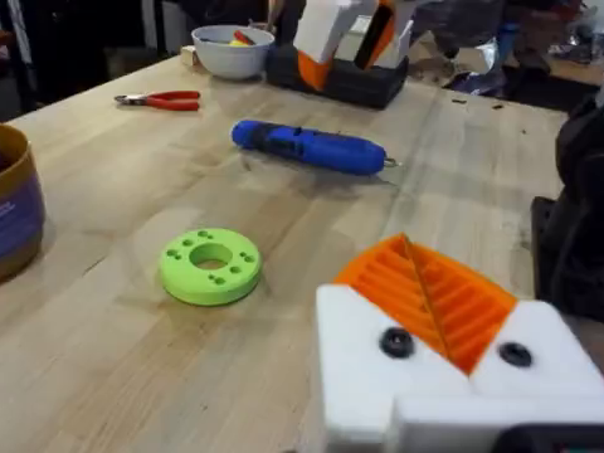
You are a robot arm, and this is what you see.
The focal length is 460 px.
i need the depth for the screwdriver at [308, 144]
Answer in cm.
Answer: The depth is 58.4 centimeters.
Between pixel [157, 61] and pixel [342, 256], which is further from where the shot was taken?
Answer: Farther: pixel [157, 61]
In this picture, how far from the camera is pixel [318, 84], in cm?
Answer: I'd estimate 45.5 centimeters.
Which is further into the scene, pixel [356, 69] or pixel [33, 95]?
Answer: That's pixel [33, 95].
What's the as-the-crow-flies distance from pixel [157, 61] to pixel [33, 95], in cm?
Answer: I'd say 71.5 centimeters.
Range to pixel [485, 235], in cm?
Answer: Its depth is about 50.9 centimeters.
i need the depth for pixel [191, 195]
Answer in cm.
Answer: About 52.4 centimeters from the camera.
